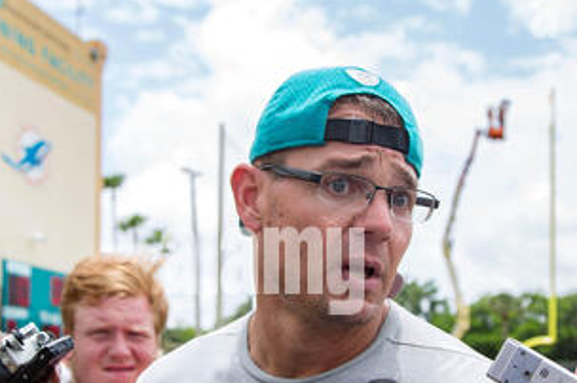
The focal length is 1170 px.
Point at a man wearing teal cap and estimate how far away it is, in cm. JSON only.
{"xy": [321, 349], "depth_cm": 124.3}
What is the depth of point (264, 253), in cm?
128.2
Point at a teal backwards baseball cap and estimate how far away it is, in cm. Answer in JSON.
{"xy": [316, 105], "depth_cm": 118.3}
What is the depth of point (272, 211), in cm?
125.5
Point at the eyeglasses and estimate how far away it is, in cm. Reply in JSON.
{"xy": [363, 194], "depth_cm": 118.8}
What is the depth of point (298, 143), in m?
1.20
